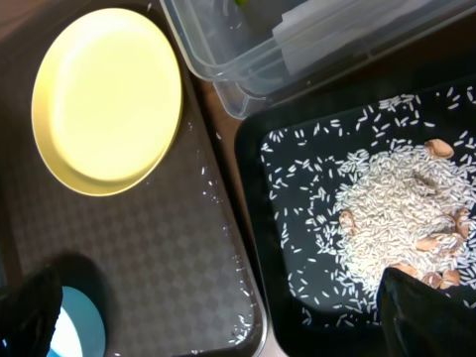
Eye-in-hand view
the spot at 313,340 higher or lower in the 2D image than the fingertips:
lower
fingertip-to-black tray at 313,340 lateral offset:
right by 7.7 centimeters
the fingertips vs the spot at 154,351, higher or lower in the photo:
higher
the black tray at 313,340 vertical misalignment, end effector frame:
down by 15.1 centimeters
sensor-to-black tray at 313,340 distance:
25.2 centimeters
